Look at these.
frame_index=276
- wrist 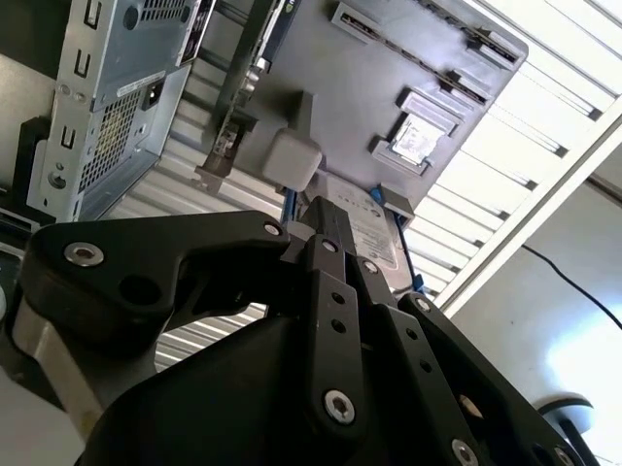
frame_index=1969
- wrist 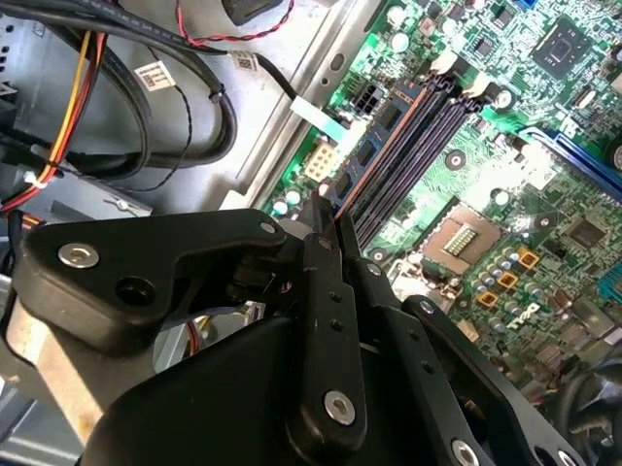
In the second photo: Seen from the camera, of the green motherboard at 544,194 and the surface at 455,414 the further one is the green motherboard at 544,194.
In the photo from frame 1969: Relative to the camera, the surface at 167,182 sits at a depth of 0.24 metres.
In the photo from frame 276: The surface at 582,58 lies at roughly 0.32 metres from the camera.
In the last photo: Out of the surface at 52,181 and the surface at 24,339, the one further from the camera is the surface at 52,181.
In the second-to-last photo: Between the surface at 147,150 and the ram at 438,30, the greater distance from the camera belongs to the surface at 147,150.
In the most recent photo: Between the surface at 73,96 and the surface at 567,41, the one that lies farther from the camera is the surface at 567,41.
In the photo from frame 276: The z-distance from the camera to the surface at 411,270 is 0.29 metres.
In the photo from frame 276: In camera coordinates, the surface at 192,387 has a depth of 0.06 metres.
